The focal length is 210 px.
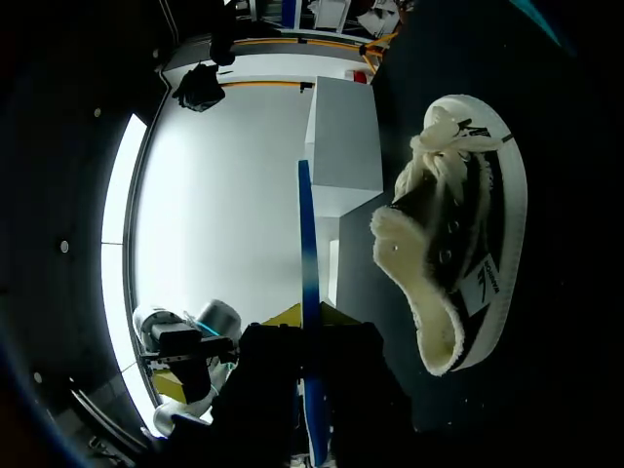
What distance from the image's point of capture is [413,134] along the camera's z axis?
264 millimetres

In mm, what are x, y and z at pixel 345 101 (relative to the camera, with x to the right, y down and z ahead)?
(74, -291, 392)

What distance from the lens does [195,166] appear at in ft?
5.251

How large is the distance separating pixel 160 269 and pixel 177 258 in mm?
253

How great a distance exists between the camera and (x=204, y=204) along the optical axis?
5.211 feet

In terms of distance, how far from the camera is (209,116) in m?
1.645

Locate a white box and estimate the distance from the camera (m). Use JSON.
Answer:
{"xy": [344, 147], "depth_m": 0.383}

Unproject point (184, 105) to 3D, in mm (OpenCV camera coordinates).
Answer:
(-996, -982, 1150)

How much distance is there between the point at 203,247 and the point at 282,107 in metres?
1.480

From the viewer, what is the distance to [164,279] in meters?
1.516

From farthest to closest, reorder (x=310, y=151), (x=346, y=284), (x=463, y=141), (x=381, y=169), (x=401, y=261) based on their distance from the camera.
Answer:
(x=310, y=151), (x=346, y=284), (x=381, y=169), (x=401, y=261), (x=463, y=141)

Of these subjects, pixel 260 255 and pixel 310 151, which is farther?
pixel 260 255

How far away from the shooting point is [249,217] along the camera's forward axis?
161.9 centimetres

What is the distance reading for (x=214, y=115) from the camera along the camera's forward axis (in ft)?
5.417

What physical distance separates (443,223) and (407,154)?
235 millimetres

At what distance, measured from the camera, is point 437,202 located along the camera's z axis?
0.349ft

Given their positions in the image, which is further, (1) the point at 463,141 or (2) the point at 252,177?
(2) the point at 252,177

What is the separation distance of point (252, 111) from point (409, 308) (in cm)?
204.4
